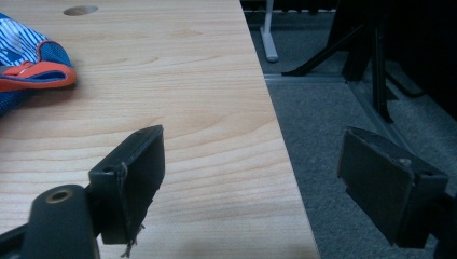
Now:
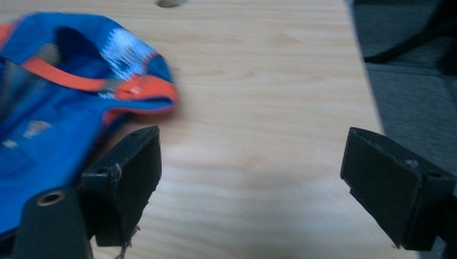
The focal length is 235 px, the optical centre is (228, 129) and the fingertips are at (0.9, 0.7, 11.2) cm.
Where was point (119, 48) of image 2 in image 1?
[6, 36]
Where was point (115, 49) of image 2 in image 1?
[2, 37]
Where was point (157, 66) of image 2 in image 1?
[52, 51]
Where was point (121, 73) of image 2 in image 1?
[11, 63]
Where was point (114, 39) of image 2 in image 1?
[2, 28]
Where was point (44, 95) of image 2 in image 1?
out of view
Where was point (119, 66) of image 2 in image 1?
[7, 56]
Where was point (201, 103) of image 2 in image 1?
[103, 84]
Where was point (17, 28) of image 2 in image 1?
out of view
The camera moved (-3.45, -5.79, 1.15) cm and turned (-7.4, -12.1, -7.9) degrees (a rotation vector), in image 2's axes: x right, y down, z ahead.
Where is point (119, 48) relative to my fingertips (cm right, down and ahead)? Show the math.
In image 1: (6, 36)
Lens distortion: small
With the camera's turn undone = (6, 36) rotated by (7.4, 12.1, 7.9) degrees = (90, -8)
Disparity in y = -8 - 48 = -56 px
Pixels from centre = -8 - 129 = -137 px
Depth = (focal length × move down - pixels from centre × move ahead) / disparity = (235 × (-5.79) - (-137) × 1.15) / (-56) = (-1360.65 - (-157.55)) / (-56) = -1203.1 / (-56) = 21.5 cm
Right of the camera = (x - centre x) × depth / focal length = (119 - 228) × 21.5 / 235 = -10.0 cm
Down from the camera = (y - centre y) × depth / focal length = (48 - 129) × 21.5 / 235 = -7.4 cm
From the fingertips = (right, down, depth) - fingertips = (-10.0, -7.4, 21.5) - (0.9, 0.7, 11.2) = (-10.9, -8.1, 10.3) cm
Between the fingers? no
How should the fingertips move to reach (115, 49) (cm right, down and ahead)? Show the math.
In image 1: (2, 37)
Lens distortion: small
With the camera's turn undone = (2, 37) rotated by (7.4, 12.1, 7.9) degrees = (86, -7)
Disparity in y = -7 - 49 = -56 px
Pixels from centre = -7 - 129 = -136 px
Depth = (focal length × move down - pixels from centre × move ahead) / disparity = (235 × (-5.79) - (-136) × 1.15) / (-56) = (-1360.65 - (-156.4)) / (-56) = -1204.25 / (-56) = 21.5 cm
Right of the camera = (x - centre x) × depth / focal length = (115 - 228) × 21.5 / 235 = -10.3 cm
Down from the camera = (y - centre y) × depth / focal length = (49 - 129) × 21.5 / 235 = -7.3 cm
From the fingertips = (right, down, depth) - fingertips = (-10.3, -7.3, 21.5) - (0.9, 0.7, 11.2) = (-11.2, -8.0, 10.3) cm
Between the fingers? no
